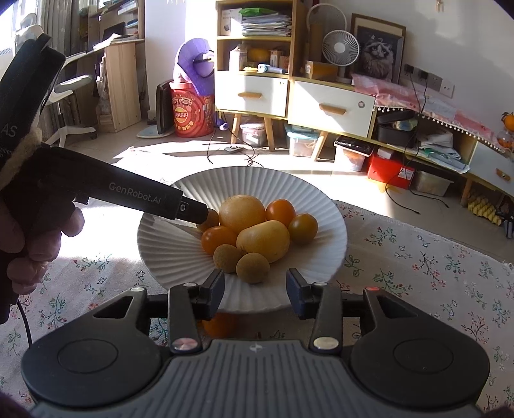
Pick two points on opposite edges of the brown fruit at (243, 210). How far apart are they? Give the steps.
True size ~ 4.7 cm
Edges: (219, 222), (261, 202)
Size in the image = sqrt((261 - 219)**2 + (222 - 202)**2) = 47 px
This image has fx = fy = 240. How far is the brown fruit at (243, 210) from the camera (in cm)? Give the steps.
Depth = focal length * true size / size in the image = 240 * 4.7 / 47 = 24.0 cm
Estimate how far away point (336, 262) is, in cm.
19.2
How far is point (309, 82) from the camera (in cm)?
87.7
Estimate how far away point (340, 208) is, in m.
0.30
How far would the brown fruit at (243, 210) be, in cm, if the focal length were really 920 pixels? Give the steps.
Depth = focal length * true size / size in the image = 920 * 4.7 / 47 = 92.0 cm
